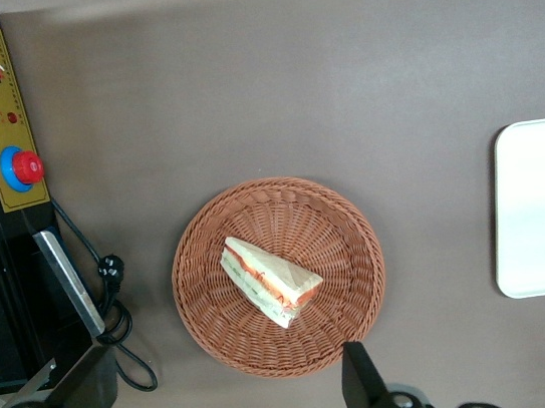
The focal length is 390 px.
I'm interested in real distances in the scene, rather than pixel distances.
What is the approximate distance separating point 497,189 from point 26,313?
0.64 metres

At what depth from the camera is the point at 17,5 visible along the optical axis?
528 millimetres

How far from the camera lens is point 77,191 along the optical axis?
56.6 centimetres

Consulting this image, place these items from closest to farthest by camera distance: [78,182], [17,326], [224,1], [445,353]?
[17,326] → [224,1] → [78,182] → [445,353]

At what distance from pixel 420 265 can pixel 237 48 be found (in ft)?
1.34

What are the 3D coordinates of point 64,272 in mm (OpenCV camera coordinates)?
(-254, 84, 477)

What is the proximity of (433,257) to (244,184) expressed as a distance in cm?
30.8

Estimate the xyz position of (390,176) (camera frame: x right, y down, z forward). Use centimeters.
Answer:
(17.2, -3.9, 56.2)

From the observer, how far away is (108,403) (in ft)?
0.45

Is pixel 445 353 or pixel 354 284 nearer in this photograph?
pixel 354 284

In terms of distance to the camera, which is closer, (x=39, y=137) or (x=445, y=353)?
(x=39, y=137)

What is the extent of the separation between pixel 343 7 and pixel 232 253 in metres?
0.36

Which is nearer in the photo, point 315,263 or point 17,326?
point 17,326

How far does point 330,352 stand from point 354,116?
33.9 centimetres

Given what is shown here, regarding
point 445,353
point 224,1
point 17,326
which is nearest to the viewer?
point 17,326

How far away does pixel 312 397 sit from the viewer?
0.62 metres

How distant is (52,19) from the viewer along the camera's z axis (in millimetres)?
530

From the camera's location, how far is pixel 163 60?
53.7cm

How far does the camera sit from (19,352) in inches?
17.50

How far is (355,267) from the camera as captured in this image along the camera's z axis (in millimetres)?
560

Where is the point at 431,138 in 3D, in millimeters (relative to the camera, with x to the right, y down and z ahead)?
(226, -93, 552)

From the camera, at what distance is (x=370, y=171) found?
56.1cm

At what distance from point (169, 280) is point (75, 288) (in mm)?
137
